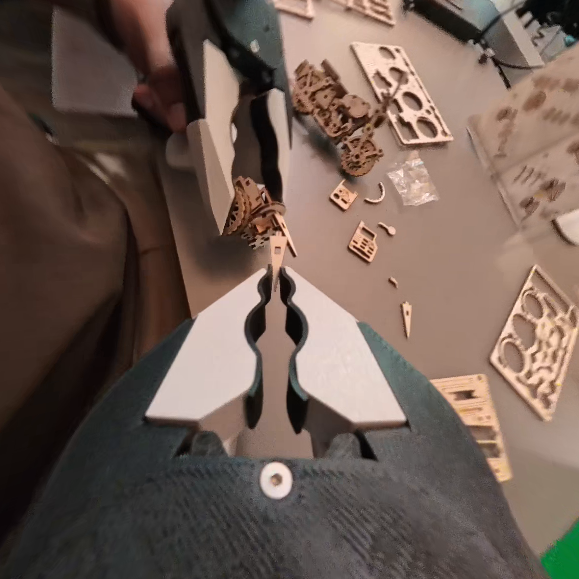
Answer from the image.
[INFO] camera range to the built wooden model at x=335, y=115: 276 millimetres.
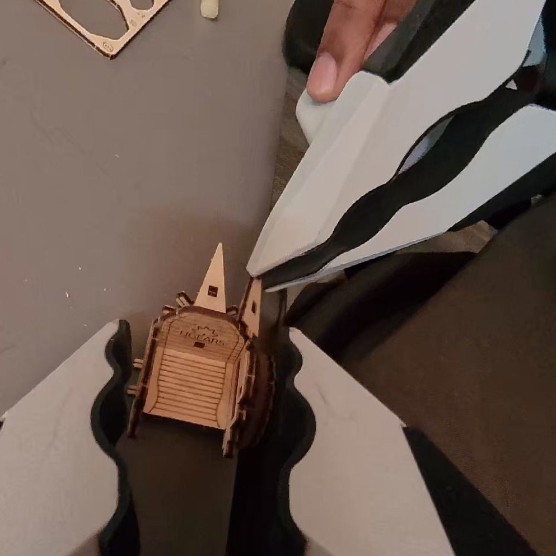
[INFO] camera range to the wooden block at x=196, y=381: 137 millimetres.
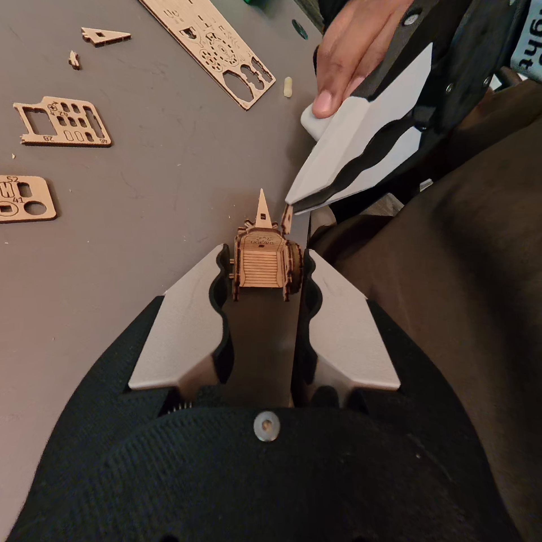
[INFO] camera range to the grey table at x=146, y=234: 132 millimetres.
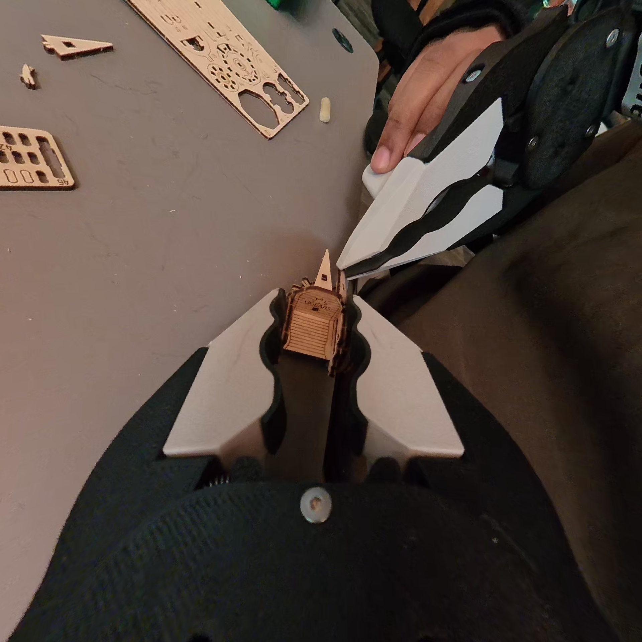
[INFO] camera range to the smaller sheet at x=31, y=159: 115 millimetres.
